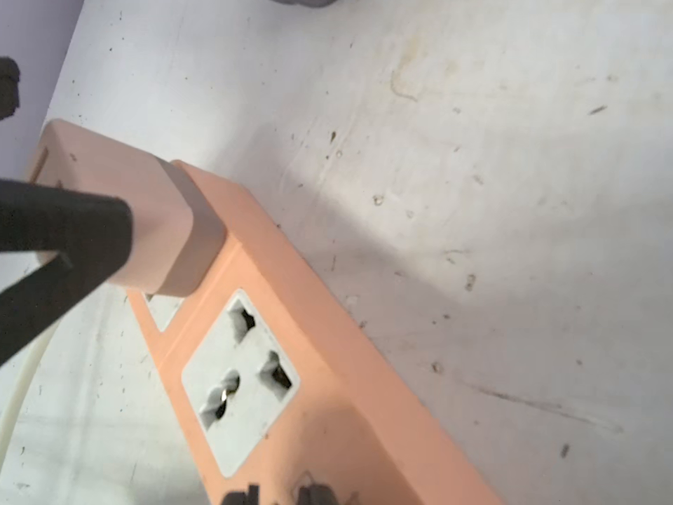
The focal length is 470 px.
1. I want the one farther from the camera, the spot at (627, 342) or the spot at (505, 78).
The spot at (505, 78)
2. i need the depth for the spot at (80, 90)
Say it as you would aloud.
Thirty-one centimetres
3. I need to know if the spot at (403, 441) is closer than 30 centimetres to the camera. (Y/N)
Y
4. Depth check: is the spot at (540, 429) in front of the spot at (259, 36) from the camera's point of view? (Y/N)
Y
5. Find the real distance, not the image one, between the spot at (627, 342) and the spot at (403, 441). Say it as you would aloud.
Five centimetres
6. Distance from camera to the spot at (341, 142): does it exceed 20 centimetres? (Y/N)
N
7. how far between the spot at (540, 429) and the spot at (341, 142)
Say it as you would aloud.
Ten centimetres
